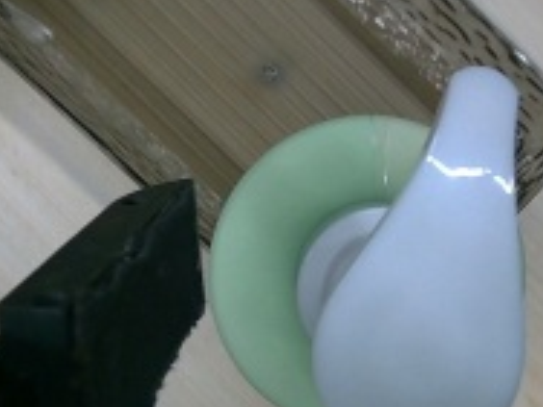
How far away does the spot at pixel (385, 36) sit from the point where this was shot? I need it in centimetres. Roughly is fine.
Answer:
Estimated at 34 cm.
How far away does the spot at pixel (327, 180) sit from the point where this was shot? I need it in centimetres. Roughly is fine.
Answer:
Estimated at 15 cm.
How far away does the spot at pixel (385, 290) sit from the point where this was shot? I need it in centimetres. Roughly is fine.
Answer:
Estimated at 8 cm.
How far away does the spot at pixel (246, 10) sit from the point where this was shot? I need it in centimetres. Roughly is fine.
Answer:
Estimated at 34 cm.
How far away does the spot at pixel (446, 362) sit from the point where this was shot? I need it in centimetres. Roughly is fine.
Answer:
Estimated at 8 cm.
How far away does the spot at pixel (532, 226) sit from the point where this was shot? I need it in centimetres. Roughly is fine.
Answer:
Estimated at 33 cm.
